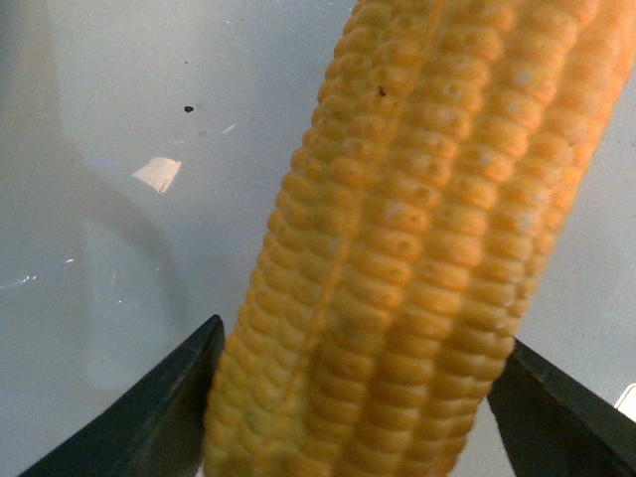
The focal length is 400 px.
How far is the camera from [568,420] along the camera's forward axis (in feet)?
0.227

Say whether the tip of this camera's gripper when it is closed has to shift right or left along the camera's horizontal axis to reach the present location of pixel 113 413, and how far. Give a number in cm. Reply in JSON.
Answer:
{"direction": "left", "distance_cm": 4.2}

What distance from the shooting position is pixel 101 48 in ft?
0.351

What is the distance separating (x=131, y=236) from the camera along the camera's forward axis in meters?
0.114

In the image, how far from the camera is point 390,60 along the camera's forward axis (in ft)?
0.193

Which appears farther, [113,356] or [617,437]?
[113,356]

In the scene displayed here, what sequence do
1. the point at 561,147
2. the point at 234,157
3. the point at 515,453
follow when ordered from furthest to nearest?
1. the point at 234,157
2. the point at 515,453
3. the point at 561,147

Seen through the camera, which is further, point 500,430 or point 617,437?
point 500,430

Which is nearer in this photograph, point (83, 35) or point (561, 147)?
point (561, 147)

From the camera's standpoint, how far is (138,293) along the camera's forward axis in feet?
0.382

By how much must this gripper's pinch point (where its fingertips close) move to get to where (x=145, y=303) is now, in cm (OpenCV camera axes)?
(-5.9, -0.5, 1.6)

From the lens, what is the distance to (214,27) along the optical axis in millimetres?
105

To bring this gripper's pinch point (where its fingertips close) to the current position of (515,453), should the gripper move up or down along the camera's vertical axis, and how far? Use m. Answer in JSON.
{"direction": "down", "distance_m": 0.023}

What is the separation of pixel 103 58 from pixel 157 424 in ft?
0.316

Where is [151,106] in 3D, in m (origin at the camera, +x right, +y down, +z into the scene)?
(-0.046, -0.038, 0.109)

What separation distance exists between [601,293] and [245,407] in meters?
0.098

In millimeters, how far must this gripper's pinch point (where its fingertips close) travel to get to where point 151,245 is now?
62

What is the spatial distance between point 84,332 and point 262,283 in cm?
8.3

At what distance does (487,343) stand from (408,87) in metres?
0.040

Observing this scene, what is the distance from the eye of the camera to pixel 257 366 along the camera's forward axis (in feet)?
0.217

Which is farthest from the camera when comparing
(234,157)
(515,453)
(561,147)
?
(234,157)

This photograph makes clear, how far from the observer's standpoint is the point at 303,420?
0.202 feet

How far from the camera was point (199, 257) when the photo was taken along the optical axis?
113 millimetres

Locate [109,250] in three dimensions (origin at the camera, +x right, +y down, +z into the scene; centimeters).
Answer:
(-6.1, 0.2, 11.5)

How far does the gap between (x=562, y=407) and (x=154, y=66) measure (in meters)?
0.123

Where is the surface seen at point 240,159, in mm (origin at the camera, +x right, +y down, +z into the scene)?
(-21, -23, 109)
